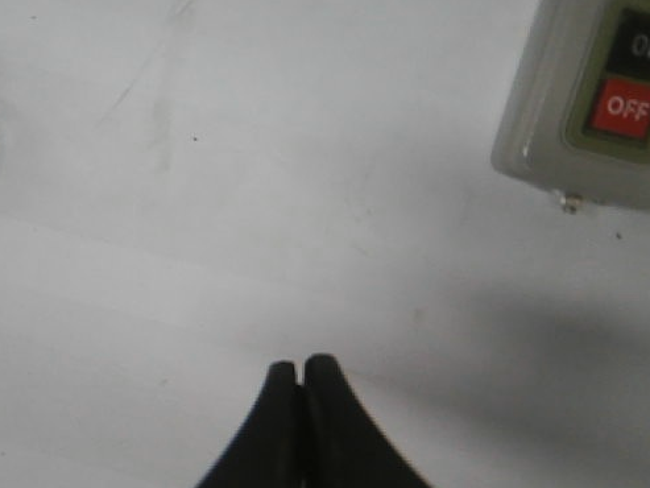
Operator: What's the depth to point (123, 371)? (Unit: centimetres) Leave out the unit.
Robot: 29.1
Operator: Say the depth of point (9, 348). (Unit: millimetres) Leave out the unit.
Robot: 291
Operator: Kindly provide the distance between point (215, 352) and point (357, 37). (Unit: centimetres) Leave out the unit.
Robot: 15.0
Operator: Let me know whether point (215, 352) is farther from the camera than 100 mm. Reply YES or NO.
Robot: YES
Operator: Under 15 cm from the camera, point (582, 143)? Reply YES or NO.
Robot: NO
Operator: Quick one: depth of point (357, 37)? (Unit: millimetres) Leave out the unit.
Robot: 274
